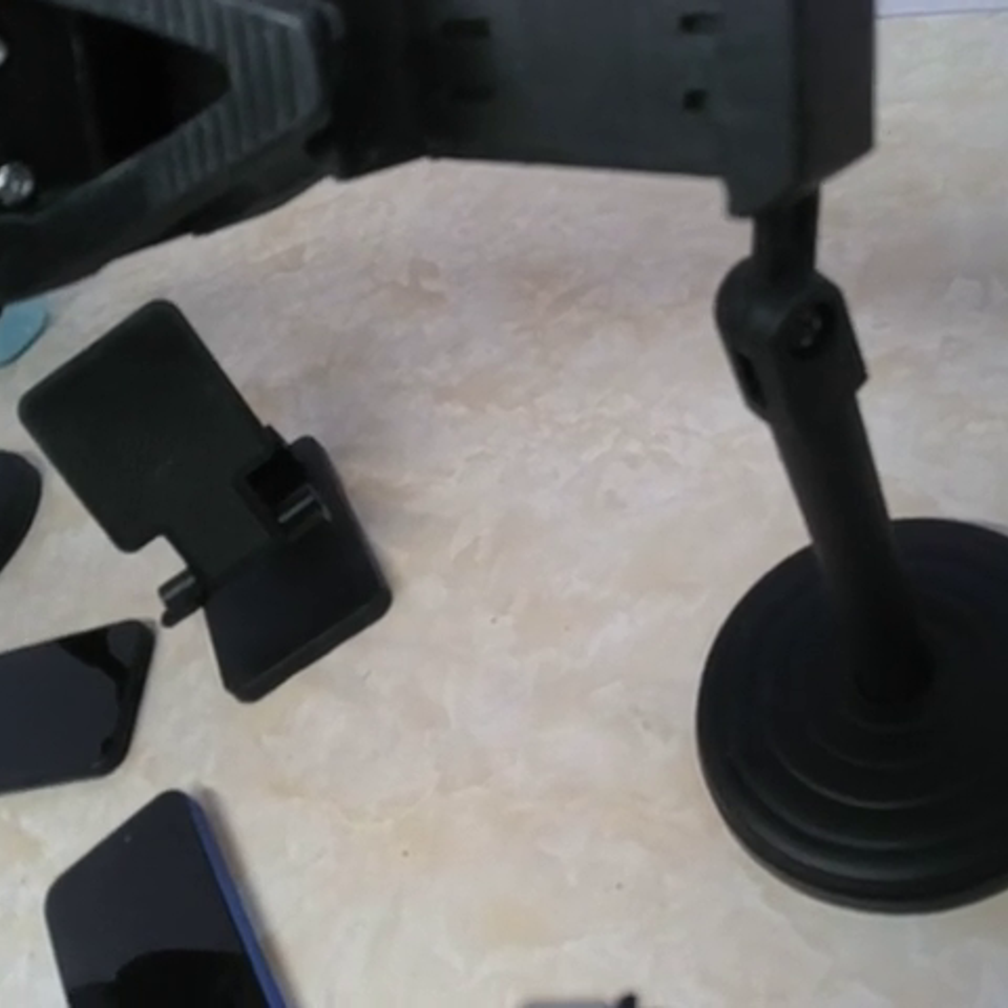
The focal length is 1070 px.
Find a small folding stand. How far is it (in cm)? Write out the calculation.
Pixel: (141, 421)
Edges: (104, 338), (327, 654)
Apparent size = sqrt((327 - 104)**2 + (654 - 338)**2) = 387 px
True size ~ 13.5 cm
Depth = focal length * true size / apparent size = 1070 * 13.5 / 387 = 37.3 cm
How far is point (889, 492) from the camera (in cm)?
32.6
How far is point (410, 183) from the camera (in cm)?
58.4
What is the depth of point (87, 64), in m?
0.157
